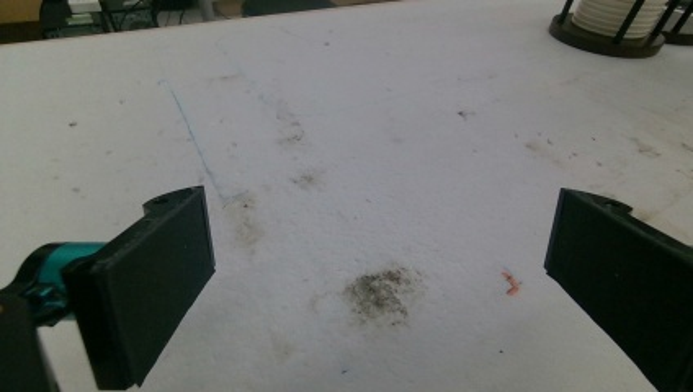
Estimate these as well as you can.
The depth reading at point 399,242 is 161 mm.
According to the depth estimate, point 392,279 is 146 mm from the camera.
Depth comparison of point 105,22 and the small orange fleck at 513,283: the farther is point 105,22.
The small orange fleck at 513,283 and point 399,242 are 50 mm apart.
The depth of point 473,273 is 150 mm.
